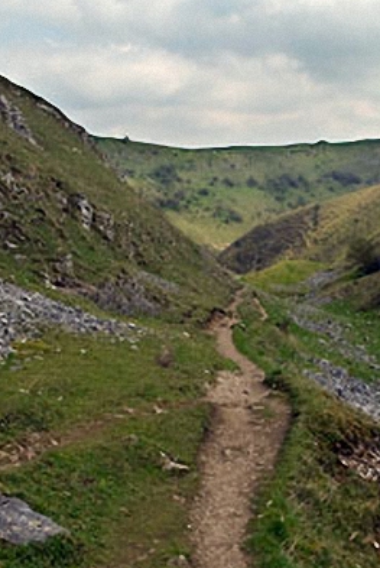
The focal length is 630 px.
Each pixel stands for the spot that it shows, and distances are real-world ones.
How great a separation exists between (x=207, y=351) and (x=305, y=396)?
11.4 m

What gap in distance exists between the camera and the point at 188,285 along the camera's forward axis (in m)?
63.2

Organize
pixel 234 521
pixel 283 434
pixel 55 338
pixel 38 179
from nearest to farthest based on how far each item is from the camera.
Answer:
pixel 234 521 < pixel 283 434 < pixel 55 338 < pixel 38 179

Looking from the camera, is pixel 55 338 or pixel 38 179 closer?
pixel 55 338

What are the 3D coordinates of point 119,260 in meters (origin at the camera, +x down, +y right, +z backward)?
(-1.89, -6.03, -55.17)

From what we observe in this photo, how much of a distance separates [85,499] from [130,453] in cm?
350

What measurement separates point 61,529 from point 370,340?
168ft

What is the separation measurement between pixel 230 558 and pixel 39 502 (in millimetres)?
4700

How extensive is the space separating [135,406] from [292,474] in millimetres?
7374

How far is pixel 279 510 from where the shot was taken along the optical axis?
643 inches

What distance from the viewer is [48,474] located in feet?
54.4

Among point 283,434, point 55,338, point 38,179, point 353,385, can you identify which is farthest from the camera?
point 38,179

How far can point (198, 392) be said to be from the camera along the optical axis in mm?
27748

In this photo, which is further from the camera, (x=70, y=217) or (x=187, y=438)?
(x=70, y=217)

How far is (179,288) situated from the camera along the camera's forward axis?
5990 centimetres

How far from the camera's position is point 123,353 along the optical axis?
31598mm

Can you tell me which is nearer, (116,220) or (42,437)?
(42,437)

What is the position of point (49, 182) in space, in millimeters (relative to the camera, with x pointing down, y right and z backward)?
(-8210, -11493, -54067)

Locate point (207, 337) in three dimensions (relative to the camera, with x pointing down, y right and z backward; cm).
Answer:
(379, 123, -4441)

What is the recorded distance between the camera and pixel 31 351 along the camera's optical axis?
27.7 metres

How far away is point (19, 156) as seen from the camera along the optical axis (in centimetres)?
5423

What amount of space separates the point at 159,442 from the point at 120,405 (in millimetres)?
3397

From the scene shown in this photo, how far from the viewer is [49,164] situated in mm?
61711
